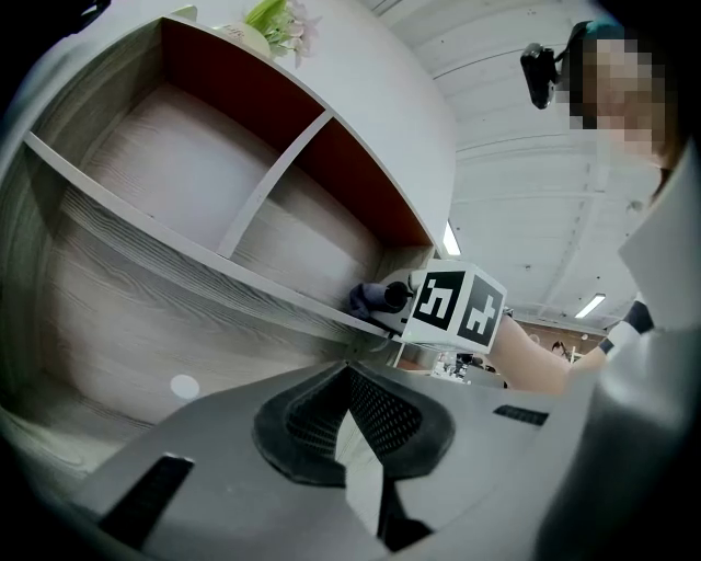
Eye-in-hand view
<question>I'd like to know which is nearer the camera: pixel 385,249 or pixel 288,155.
1. pixel 385,249 2. pixel 288,155</question>
<answer>2. pixel 288,155</answer>
<question>Report the depth value at pixel 354,126.
1. 22 inches 2. 7 inches 3. 12 inches</question>
<answer>3. 12 inches</answer>
<question>Report the depth value at pixel 461,184.
1. 101 inches 2. 160 inches 3. 40 inches 4. 63 inches</question>
<answer>4. 63 inches</answer>
